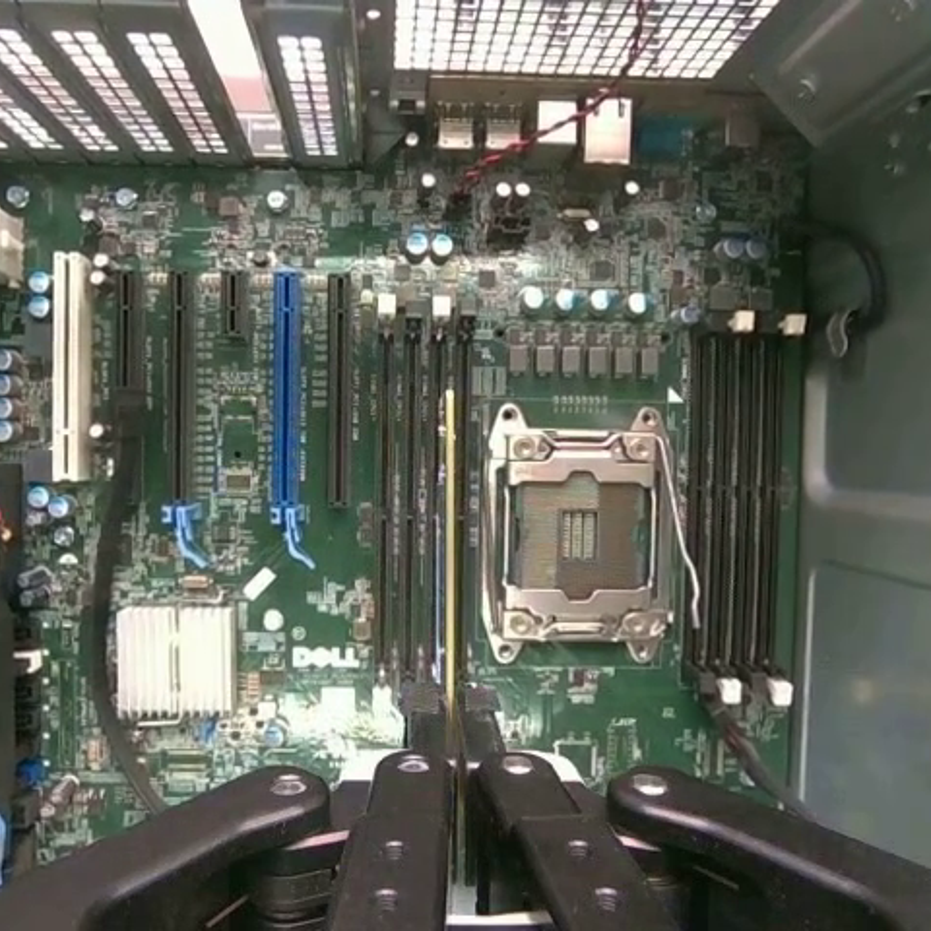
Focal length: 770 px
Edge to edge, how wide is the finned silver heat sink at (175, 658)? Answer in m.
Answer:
0.046
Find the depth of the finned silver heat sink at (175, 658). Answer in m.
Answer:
0.297
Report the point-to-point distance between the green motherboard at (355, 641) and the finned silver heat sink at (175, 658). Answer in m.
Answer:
0.070
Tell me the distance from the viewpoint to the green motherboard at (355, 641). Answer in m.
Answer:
0.306
